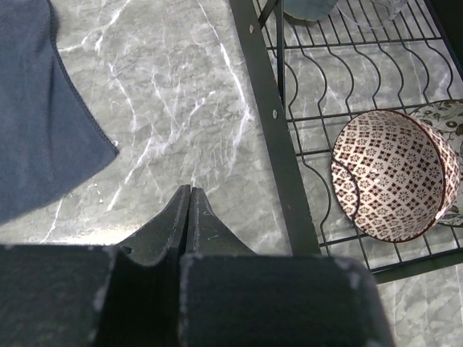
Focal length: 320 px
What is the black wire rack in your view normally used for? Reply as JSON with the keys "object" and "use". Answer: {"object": "black wire rack", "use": "holding dishes while they dry"}
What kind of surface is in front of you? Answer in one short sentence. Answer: It is a grey, marble-patterned surface with pale veins.
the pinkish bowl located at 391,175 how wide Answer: 11.4cm
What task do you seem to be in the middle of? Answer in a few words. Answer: Handling dishes at a rack
